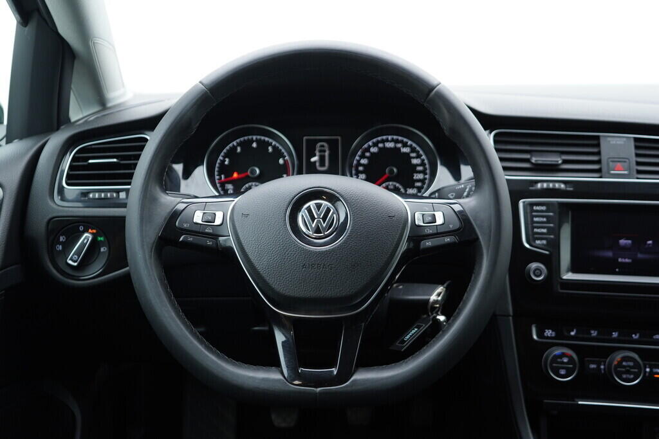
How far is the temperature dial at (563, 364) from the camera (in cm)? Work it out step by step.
Edge pixels: (542, 363), (578, 363)
Real size ~ 4.3 cm
Size in pixels = 578 - 542 = 36 px
Focal length ~ 660 px
Depth = focal length * real size / size in pixels = 660 * 4.3 / 36 = 78.8 cm
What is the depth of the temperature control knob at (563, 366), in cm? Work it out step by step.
Edge pixels: (543, 364), (578, 364)
Real size ~ 4.3 cm
Size in pixels = 578 - 543 = 35 px
Depth = focal length * real size / size in pixels = 660 * 4.3 / 35 = 81.1 cm
